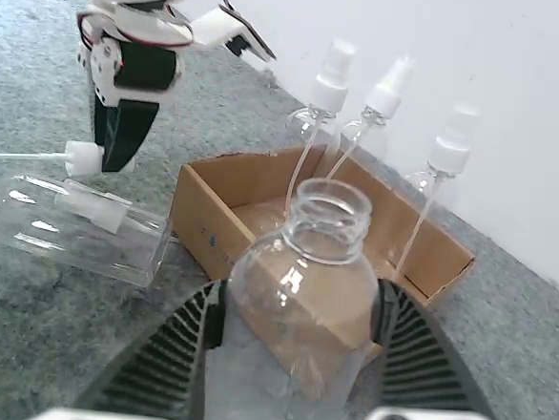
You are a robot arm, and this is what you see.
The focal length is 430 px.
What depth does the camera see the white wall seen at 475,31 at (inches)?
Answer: 16.4 inches.
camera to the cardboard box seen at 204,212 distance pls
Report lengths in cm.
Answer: 26.5 centimetres.
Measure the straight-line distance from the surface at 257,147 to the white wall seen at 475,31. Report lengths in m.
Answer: 0.244 metres.
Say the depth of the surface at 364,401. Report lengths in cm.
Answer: 24.6 centimetres.
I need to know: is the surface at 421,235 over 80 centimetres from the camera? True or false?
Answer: False.
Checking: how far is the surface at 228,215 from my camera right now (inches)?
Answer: 9.8 inches.
